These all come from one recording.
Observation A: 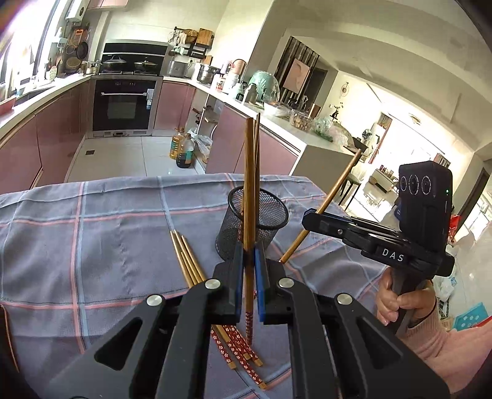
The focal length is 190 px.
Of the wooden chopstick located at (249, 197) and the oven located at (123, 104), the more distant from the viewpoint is the oven.
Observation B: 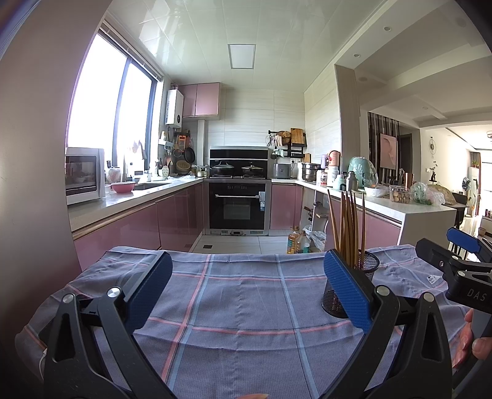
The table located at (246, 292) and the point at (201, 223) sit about 2.2 m from each other.
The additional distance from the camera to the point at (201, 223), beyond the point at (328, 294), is 2.2 m.
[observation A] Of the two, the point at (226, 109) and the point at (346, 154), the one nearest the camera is the point at (346, 154).
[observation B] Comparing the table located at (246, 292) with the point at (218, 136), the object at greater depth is the point at (218, 136).
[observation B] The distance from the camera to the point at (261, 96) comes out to 2.8 m.
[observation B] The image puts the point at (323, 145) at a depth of 2.2 m.
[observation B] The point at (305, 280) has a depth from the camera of 0.4 m.
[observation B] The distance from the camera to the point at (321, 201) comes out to 1.8 m.
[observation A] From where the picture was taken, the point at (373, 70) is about 2.6 m away.
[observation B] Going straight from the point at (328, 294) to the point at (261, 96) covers 3.2 m.
